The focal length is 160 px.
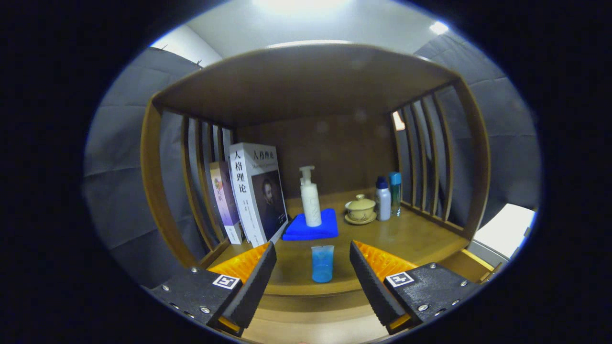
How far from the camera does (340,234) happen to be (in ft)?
1.191

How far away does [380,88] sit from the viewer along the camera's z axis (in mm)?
261

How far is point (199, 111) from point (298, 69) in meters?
0.236

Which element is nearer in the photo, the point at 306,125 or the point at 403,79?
the point at 403,79

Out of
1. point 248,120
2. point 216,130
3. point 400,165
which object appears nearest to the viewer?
point 216,130

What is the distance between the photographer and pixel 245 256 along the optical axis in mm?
110

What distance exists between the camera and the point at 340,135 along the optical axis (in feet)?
1.590

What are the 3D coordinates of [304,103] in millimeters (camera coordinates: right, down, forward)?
(-14, -210, 343)

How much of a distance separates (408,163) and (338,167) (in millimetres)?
231

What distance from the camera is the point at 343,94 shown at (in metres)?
0.305

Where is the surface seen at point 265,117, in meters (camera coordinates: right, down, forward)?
(-0.128, -0.203, 0.409)

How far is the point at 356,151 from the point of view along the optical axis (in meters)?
0.493

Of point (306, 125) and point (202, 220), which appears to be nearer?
point (202, 220)

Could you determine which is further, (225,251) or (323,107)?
(323,107)

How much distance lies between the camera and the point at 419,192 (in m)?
0.374

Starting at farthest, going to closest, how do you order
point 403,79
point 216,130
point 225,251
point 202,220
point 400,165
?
point 400,165 > point 216,130 > point 225,251 > point 202,220 > point 403,79

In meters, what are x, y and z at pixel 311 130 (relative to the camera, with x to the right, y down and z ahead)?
(0.005, -0.177, 0.481)

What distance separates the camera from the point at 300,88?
25.5cm

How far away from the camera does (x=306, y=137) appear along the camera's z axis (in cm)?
48.4

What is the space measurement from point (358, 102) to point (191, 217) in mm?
970

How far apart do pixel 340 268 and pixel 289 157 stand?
38.8 cm

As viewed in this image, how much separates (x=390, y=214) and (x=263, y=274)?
16.70 inches

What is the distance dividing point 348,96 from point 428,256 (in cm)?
42.9
